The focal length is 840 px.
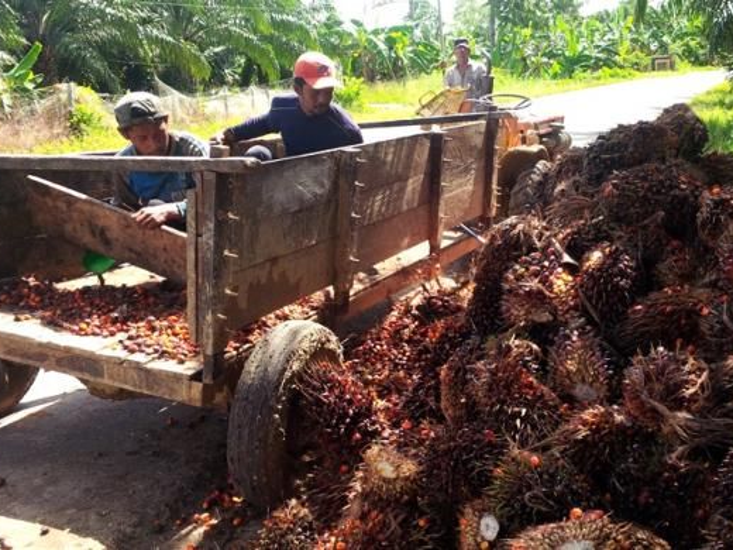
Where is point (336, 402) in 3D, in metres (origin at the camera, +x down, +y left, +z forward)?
(0.58, 0.14, 3.85)

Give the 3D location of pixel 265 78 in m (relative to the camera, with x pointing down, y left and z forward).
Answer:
(-7.72, 3.92, 33.52)

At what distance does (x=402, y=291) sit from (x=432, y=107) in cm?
460

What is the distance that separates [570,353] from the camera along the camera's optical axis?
337 cm

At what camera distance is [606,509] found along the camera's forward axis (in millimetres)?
2771

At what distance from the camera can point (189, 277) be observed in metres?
3.67

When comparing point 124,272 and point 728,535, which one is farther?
point 124,272

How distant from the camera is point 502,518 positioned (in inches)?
110

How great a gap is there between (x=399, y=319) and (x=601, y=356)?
1.65m

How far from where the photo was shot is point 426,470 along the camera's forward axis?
10.4 ft

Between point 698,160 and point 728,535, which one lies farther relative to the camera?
point 698,160

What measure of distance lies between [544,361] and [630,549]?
3.86ft

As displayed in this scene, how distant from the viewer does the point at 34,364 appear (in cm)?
405

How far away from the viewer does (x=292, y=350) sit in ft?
12.3

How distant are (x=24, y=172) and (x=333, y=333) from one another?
1.88m

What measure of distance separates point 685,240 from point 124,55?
26229 mm

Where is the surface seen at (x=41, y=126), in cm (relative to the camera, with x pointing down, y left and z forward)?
(-305, 664, 1793)

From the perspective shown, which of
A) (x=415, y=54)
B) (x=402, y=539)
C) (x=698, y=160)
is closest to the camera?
(x=402, y=539)

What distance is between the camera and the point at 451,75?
458 inches

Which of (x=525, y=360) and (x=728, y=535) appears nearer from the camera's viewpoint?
(x=728, y=535)

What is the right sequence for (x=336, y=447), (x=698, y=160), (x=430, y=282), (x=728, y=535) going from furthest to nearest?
(x=430, y=282) → (x=698, y=160) → (x=336, y=447) → (x=728, y=535)

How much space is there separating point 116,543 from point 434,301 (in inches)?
82.0

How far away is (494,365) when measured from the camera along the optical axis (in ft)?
11.3
